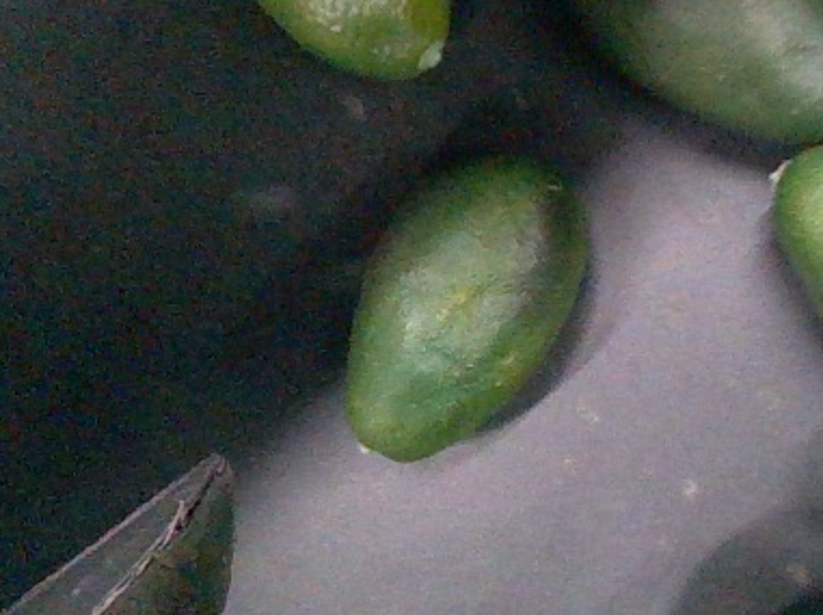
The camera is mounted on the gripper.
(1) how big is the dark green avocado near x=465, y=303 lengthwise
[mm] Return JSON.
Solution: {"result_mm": 92}
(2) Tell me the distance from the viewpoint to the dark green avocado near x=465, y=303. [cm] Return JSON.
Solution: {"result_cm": 22.5}
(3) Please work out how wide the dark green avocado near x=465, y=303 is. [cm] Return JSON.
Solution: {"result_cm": 5.7}
